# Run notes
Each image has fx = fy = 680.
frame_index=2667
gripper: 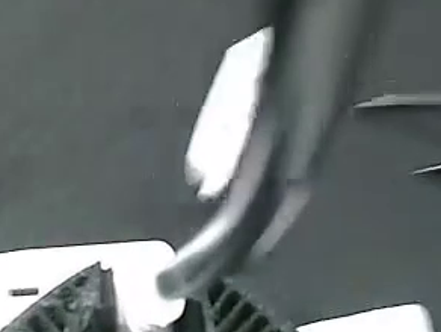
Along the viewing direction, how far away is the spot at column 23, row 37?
248 millimeters
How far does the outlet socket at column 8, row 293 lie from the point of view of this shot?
139 millimeters
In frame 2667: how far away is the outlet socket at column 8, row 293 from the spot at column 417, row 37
180 millimeters
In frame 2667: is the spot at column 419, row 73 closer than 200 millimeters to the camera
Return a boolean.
False
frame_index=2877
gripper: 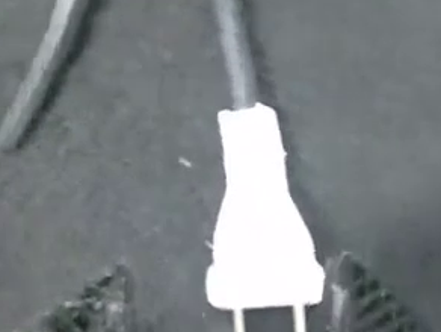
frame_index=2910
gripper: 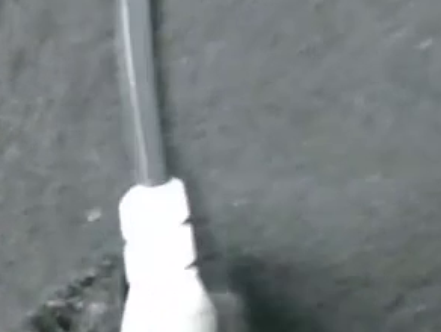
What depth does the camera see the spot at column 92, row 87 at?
107 millimeters
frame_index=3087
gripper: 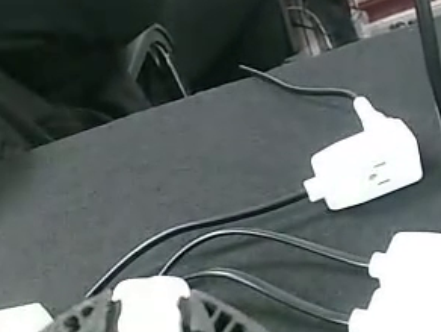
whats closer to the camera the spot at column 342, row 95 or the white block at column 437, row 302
The white block at column 437, row 302
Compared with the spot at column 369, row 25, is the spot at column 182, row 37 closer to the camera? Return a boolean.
True
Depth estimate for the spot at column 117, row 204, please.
397 millimeters
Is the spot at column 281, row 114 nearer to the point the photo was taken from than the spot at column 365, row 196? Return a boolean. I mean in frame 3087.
False
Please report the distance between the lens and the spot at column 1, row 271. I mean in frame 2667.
140 millimeters
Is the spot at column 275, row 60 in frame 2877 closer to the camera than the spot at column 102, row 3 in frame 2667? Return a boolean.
True
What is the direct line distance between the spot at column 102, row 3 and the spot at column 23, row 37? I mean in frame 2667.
32 millimeters
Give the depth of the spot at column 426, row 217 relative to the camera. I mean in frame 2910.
114 millimeters
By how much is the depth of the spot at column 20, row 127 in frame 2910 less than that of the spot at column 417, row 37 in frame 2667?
148 millimeters
